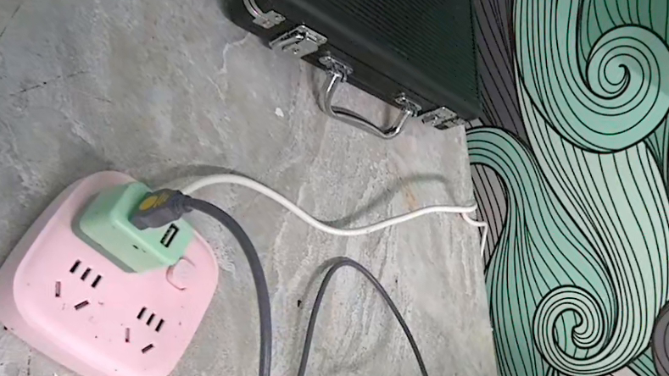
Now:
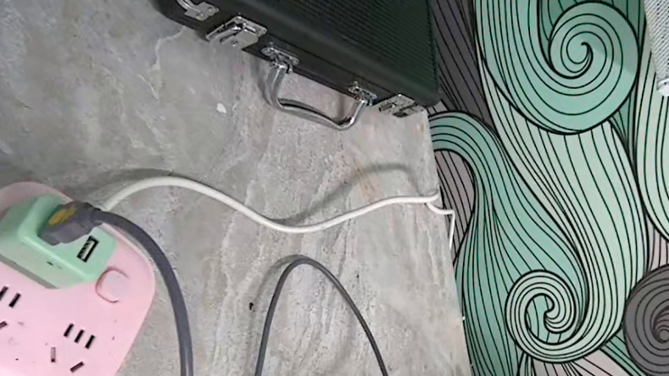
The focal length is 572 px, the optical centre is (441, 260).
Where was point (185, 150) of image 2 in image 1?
[246, 150]
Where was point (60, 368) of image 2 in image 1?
[133, 348]
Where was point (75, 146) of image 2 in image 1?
[149, 141]
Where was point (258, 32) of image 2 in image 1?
[319, 41]
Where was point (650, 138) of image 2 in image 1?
out of view
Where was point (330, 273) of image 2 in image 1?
[371, 276]
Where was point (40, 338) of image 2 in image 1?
[116, 318]
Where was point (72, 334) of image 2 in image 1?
[144, 317]
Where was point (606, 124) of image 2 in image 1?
[641, 144]
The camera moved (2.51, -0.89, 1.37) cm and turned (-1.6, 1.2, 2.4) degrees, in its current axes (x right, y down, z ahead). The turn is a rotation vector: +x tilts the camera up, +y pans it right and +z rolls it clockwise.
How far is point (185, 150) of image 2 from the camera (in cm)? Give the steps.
Same point in image 1: (246, 150)
Lens distortion: small
Corrected for the turn = (246, 150) rotated by (1.6, -1.2, -2.4) degrees = (227, 141)
Parallax in x = 227 - 185 = 42 px
Pixels from centre = 227 - 441 = -214 px
Depth = (focal length * move right - pixels from centre * move ahead) / parallax = (572 * 2.51 - (-214) * 1.37) / 42 = (1435.72 - (-293.18)) / 42 = 1728.9 / 42 = 41.2 cm
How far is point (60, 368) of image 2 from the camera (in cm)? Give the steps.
Same point in image 1: (133, 348)
Lens distortion: small, but non-square pixels can throw off triangulation
Depth ~ 30.5 cm
